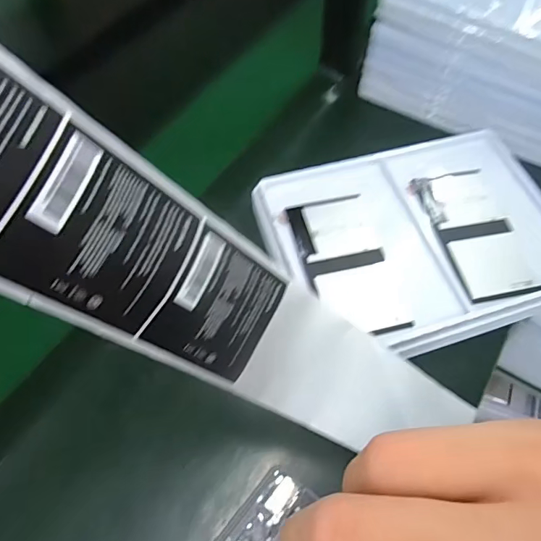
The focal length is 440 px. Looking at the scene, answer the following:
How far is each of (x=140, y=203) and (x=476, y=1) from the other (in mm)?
537

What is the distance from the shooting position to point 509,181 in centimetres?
53.0

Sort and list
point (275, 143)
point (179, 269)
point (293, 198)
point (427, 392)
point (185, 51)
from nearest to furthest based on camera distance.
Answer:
point (179, 269)
point (427, 392)
point (293, 198)
point (275, 143)
point (185, 51)

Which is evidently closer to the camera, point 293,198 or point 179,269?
point 179,269

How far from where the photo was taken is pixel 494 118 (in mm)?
583

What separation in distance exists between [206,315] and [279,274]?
0.063 m

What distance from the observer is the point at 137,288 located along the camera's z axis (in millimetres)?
232

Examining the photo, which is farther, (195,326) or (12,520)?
(12,520)

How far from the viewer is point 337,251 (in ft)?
1.568

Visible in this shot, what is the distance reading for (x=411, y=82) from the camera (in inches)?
24.14

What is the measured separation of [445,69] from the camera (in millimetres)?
582

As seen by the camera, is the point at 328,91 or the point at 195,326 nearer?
the point at 195,326

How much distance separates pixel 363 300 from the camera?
0.448 m

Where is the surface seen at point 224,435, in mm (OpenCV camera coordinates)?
(-45, 166, 429)

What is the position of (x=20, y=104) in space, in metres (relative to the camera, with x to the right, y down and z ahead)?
(-0.102, -0.067, 0.194)

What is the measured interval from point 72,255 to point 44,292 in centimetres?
2.1

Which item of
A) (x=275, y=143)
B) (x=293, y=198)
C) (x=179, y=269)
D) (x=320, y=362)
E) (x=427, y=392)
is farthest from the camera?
(x=275, y=143)

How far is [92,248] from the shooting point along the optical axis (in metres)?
0.214

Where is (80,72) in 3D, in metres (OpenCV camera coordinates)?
(-0.273, -0.285, 0.683)

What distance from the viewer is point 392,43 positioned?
1.934 ft

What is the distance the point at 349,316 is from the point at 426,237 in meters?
0.136

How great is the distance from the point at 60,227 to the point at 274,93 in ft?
1.765

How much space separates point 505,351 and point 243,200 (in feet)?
1.458
